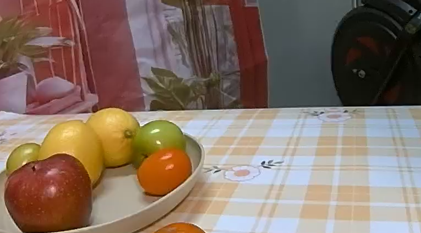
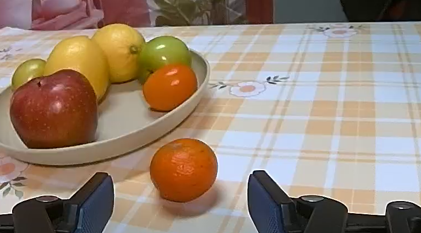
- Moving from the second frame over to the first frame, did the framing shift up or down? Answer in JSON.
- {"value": "up"}
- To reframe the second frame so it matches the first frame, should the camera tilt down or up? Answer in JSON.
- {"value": "up"}
